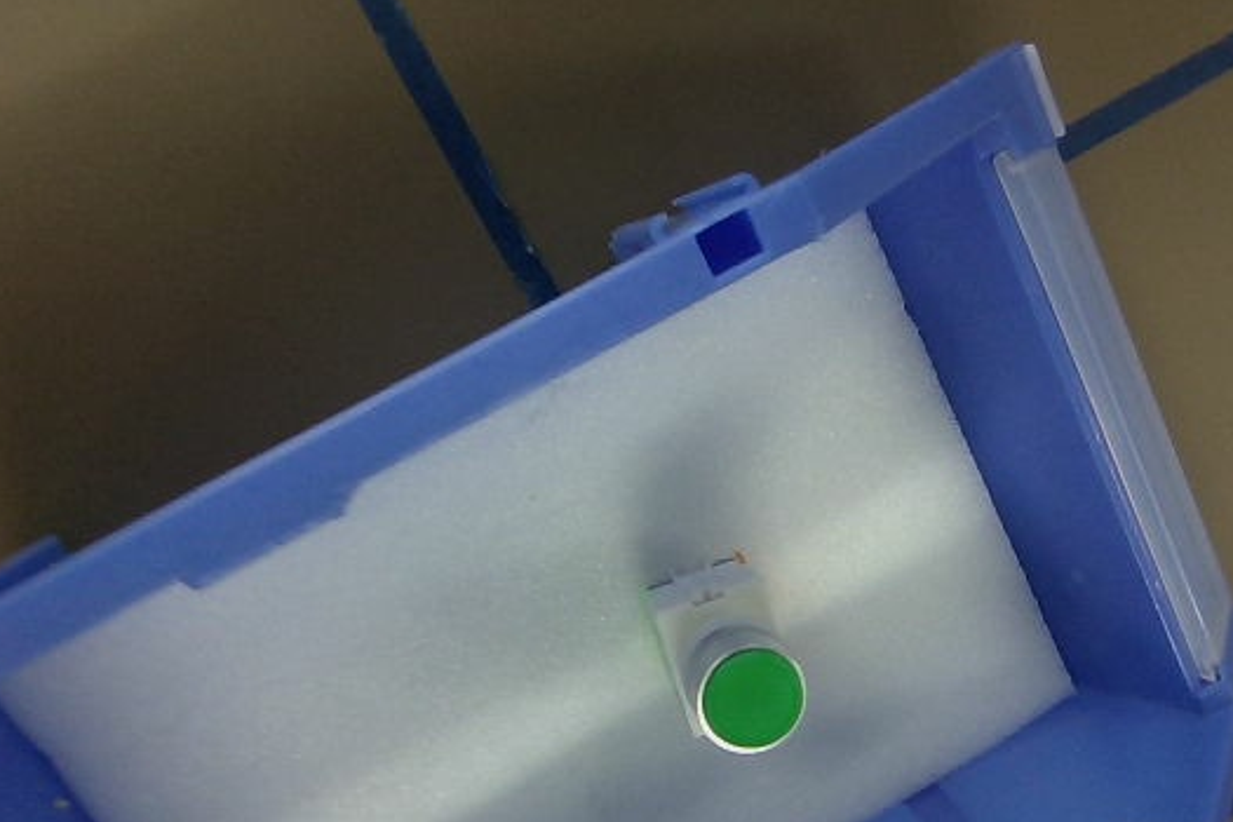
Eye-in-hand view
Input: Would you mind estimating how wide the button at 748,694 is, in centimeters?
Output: around 3.0 cm
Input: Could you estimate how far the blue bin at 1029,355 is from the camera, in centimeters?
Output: around 28.5 cm
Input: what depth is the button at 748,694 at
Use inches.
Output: around 11.9 in
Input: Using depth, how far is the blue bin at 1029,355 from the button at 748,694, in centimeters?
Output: around 11.9 cm
